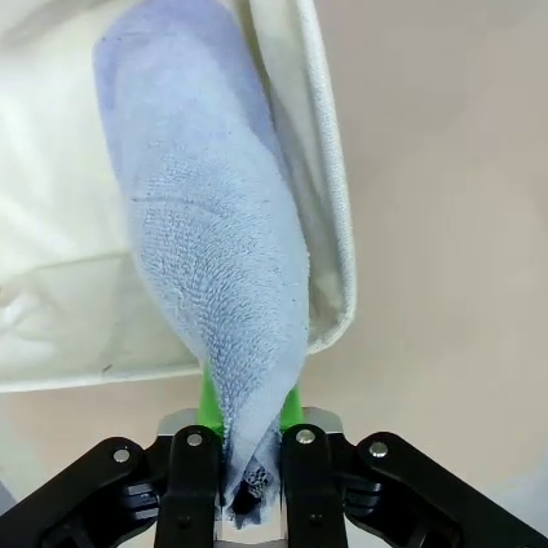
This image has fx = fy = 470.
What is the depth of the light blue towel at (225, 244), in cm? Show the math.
Actual span ~ 5.4 cm
Endpoints: (139, 267), (299, 226)
Span in the image = sqrt((299 - 139)**2 + (267 - 226)**2) = 165 px
Depth = focal length * actual span / span in the image = 470 * 5.4 / 165 = 15.4 cm
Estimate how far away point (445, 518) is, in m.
0.085
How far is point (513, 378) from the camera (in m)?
0.422
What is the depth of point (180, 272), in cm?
14.4
